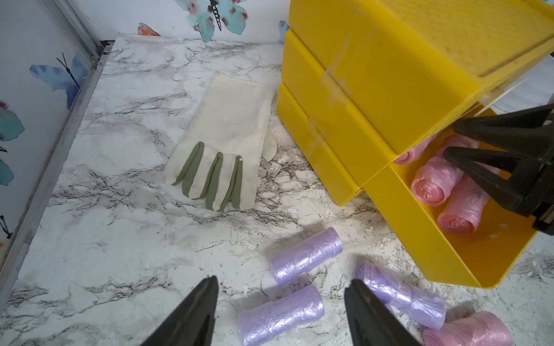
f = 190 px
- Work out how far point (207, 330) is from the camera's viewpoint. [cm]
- About 9 centimeters
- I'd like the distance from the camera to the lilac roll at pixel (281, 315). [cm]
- About 23 centimeters
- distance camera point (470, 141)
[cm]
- About 24 centimeters
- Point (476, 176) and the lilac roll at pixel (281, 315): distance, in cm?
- About 25 centimeters
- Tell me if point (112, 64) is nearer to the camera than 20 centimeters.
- No
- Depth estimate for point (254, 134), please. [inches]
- About 13 inches
